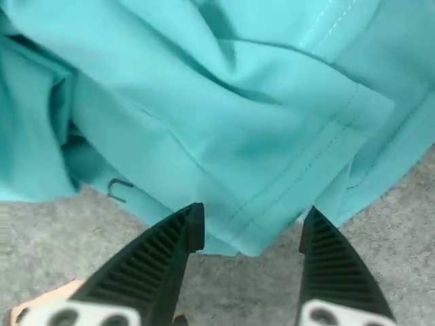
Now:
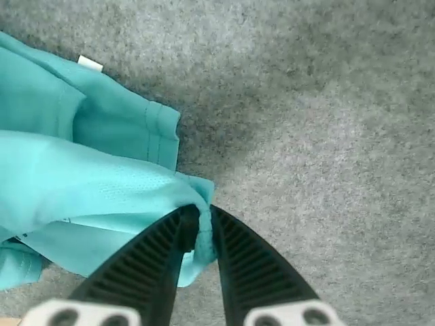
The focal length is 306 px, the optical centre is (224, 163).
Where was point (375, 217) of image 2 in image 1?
out of view
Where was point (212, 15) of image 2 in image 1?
out of view
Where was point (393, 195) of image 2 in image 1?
out of view
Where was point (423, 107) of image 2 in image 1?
out of view
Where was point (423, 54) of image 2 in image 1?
out of view
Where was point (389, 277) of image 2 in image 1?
out of view
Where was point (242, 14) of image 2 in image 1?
out of view
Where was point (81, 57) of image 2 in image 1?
out of view
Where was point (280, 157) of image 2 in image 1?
out of view
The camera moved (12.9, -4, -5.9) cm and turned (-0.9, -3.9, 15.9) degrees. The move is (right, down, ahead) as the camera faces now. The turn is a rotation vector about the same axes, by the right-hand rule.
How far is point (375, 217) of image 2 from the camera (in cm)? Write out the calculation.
Same point in image 1: out of view, so can't triangulate
Depth by eye ≈ 20.9 cm
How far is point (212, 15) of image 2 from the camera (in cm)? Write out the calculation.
Same point in image 1: out of view, so can't triangulate
Depth by eye ≈ 16.5 cm
